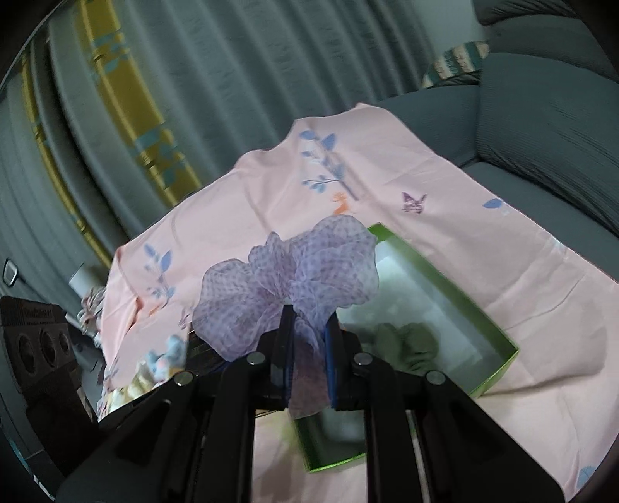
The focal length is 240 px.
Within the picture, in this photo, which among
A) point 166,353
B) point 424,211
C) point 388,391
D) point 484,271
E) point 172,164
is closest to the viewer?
point 388,391

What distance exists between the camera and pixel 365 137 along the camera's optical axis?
20.47 inches

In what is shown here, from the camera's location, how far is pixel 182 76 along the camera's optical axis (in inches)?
26.62

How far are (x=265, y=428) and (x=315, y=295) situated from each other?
0.247 metres

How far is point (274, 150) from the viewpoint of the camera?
0.604 m

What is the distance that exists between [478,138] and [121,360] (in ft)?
3.983

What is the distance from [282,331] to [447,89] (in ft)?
2.954

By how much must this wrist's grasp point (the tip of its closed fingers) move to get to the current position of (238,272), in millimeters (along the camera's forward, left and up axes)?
(13, 46, 25)

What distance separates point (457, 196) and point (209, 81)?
3.216ft

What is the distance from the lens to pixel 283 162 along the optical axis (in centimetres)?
57.6

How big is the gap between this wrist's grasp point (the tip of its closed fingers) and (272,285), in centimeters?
3.0

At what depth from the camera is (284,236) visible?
1.854ft

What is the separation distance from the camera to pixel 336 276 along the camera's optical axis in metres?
0.115

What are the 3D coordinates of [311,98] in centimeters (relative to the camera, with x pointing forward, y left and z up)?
(85.4, -0.2, 65.4)

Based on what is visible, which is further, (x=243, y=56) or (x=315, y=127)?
(x=243, y=56)

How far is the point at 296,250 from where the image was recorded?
0.432 feet

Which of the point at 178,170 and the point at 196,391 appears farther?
the point at 178,170

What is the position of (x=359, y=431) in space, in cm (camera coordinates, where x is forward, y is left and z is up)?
(17.1, -4.4, -16.3)

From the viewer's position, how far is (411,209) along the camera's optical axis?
0.444 meters

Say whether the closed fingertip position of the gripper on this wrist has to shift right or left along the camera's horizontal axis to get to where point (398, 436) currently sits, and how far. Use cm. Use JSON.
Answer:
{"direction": "right", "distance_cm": 2.1}

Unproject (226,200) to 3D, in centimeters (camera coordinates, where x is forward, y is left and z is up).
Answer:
(58.5, 22.2, 14.0)

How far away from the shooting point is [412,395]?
6.3 cm

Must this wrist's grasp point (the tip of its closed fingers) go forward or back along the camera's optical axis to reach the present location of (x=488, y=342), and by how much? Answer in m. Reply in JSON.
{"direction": "forward", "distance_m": 0.043}

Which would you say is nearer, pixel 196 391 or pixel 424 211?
pixel 196 391

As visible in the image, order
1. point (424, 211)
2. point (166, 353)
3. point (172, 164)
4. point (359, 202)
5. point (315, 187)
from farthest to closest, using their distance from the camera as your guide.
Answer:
point (172, 164) > point (315, 187) > point (359, 202) > point (424, 211) > point (166, 353)

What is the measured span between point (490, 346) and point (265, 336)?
0.212m

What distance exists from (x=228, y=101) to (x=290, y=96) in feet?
0.865
